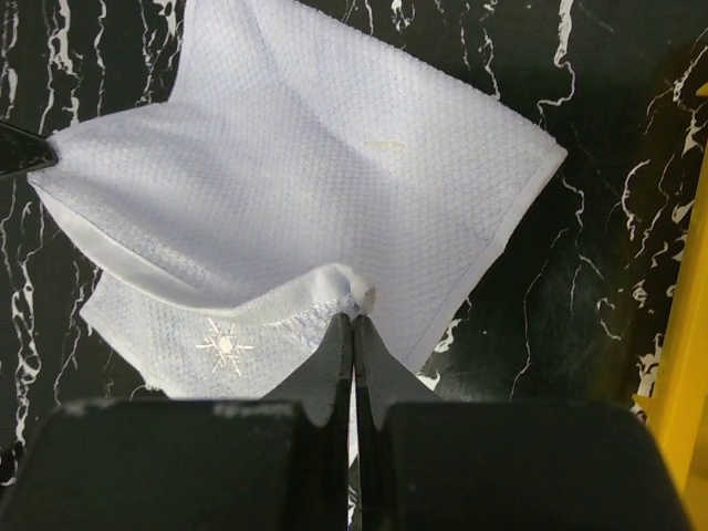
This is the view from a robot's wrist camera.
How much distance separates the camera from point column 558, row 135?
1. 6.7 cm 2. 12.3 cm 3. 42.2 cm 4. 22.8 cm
4
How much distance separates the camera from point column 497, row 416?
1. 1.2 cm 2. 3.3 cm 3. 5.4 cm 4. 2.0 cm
2
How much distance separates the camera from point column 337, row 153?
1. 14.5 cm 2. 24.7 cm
2
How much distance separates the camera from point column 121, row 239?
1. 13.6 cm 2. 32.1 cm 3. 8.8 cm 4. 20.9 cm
4
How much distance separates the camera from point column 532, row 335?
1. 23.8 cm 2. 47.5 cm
1
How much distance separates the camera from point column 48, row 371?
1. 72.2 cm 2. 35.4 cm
2
